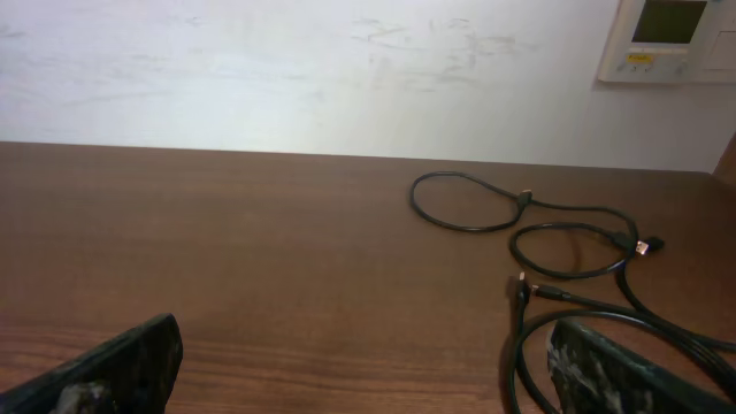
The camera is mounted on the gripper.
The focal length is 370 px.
Q1. Camera distance of the spot at pixel (x=261, y=197) (m)? Return JSON.
A1. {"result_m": 0.500}

Q2. distance camera the spot at pixel (x=67, y=96)
Use m. Return JSON.
A2. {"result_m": 0.592}

Q3. What distance separates the spot at pixel (x=338, y=257) from the camera (m)? Return JSON.
A3. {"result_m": 0.393}

Q4. Camera-to-spot at pixel (x=53, y=216) range (m)? Return JSON.
A4. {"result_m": 0.443}

Q5. how much deeper in the frame is the spot at pixel (x=207, y=99) than the spot at pixel (x=274, y=246)
Use m. Return JSON.
A5. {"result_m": 0.180}

Q6. What's the spatial distance between the spot at pixel (x=338, y=257) and the spot at pixel (x=485, y=246) (m)? Return JSON.
A6. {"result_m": 0.165}

Q7. What distance is the spot at pixel (x=485, y=246) from the camera at (m)? Return JSON.
A7. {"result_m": 0.418}

